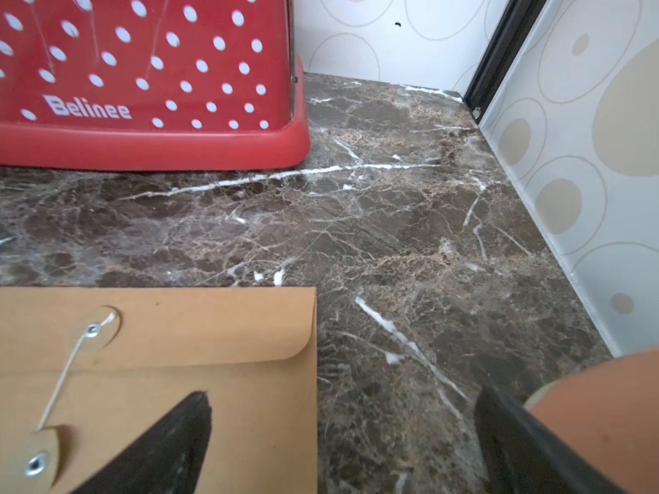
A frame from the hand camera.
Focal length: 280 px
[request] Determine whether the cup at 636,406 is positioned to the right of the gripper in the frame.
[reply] Yes
